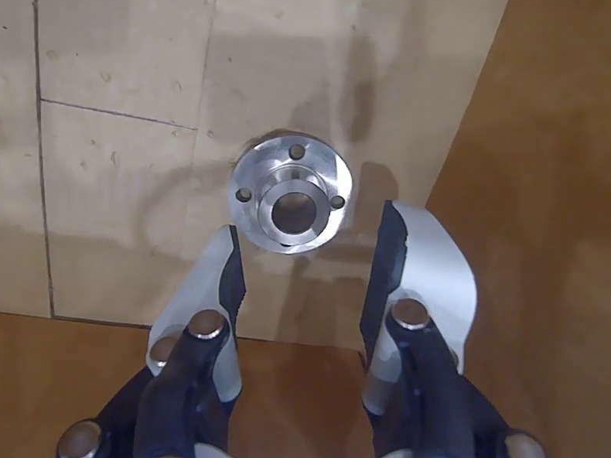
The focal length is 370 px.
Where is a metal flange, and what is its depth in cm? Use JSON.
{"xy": [291, 201], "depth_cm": 16.8}
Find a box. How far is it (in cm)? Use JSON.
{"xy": [604, 110], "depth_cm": 9.9}
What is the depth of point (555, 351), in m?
0.105
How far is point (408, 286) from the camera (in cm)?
10.0
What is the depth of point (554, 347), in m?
0.105
